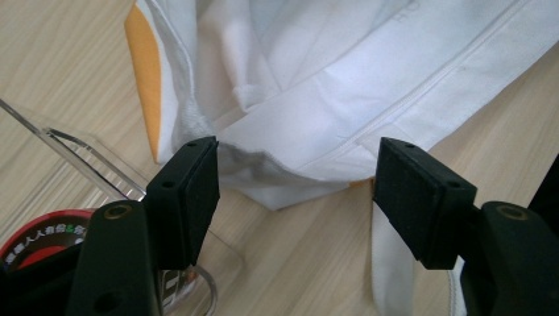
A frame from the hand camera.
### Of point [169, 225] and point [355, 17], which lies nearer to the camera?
point [169, 225]

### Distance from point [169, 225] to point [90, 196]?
0.163 m

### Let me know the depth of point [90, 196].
0.199 m

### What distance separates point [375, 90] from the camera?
0.180 m

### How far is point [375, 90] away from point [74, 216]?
0.171 m

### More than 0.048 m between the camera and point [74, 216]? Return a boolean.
true

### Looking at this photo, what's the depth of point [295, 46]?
0.211 m

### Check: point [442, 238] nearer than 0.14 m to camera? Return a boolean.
true

